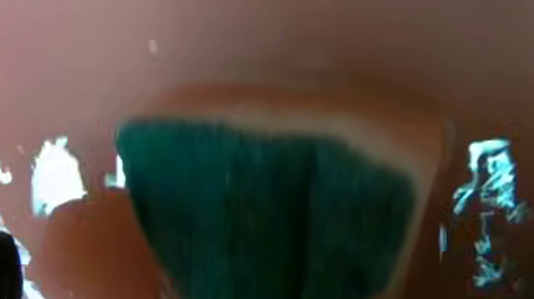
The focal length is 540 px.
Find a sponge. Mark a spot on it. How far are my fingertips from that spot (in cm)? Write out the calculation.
Where the fingertips would meet: at (275, 263), depth ≈ 9.5 cm
Sponge: at (281, 177), depth ≈ 8.5 cm
Forward = object depth - fingertip depth = 8.5 - 9.5 = -1.0 cm
Right of the fingertips ≈ 0.1 cm
Down from the fingertips ≈ -1.7 cm
Straight-line distance = √(forward² + right² + down²) = √((-1.0)² + 0.1² + (-1.7)²) = 2.0 cm
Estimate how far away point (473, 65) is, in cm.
9.4
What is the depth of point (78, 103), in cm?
10.5
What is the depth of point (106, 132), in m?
0.104
